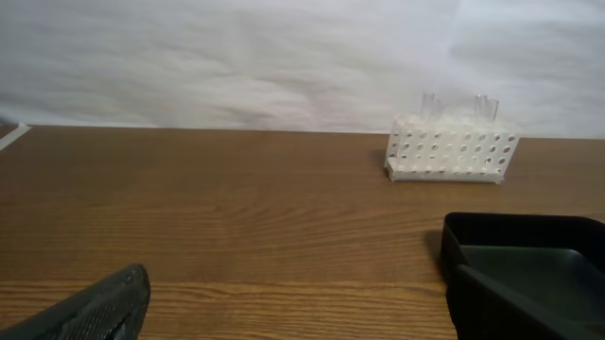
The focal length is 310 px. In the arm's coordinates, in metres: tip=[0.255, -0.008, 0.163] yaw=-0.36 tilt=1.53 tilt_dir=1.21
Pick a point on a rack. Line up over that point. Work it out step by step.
Rack: pixel (452, 149)
Spot straight below the gripper: below the image
Gap right in the image ≈ 0.216 m
Gap up in the image ≈ 0.360 m
Image right, in the arm's axes = (cos(yaw), sin(yaw)) = (cos(-0.36), sin(-0.36)) = (0.936, -0.352)
Image up, in the arm's axes = (-sin(yaw), cos(yaw)) = (0.352, 0.936)
Move = gap right × image right + gap up × image up = 0.216 × (0.936, -0.352) + 0.360 × (0.352, 0.936) = (0.329, 0.261) m
Target = tip + move = (0.255, -0.008) + (0.329, 0.261) = (0.584, 0.253) m
Distance to move = √(0.329² + 0.261²) = 0.420 m
Already lined up (within 0.02 m)? 0.420 ≥ 0.02, so no
